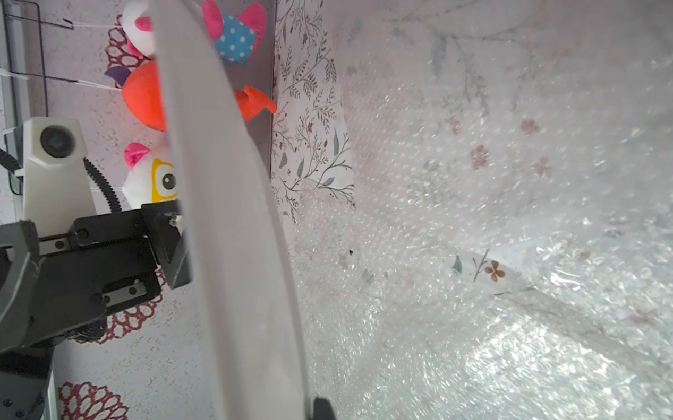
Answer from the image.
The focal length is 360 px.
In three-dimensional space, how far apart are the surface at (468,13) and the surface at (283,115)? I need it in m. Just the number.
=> 0.333
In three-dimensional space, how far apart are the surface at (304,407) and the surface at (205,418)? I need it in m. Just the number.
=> 0.825
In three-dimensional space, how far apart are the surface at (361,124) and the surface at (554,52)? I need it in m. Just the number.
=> 0.188
